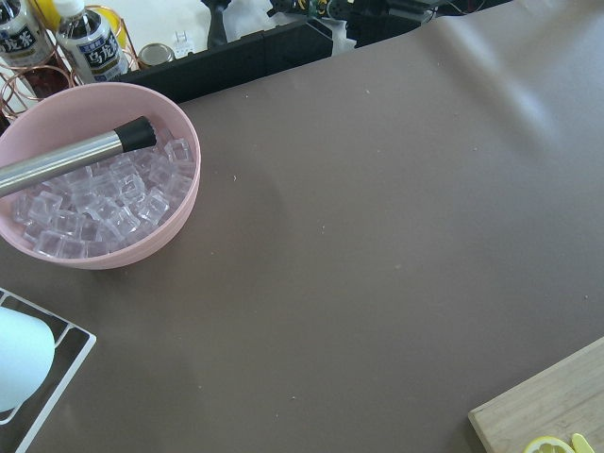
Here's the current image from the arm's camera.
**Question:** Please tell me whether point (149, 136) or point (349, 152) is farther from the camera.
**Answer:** In terms of distance to the camera, between point (149, 136) and point (349, 152) the larger belongs to point (349, 152).

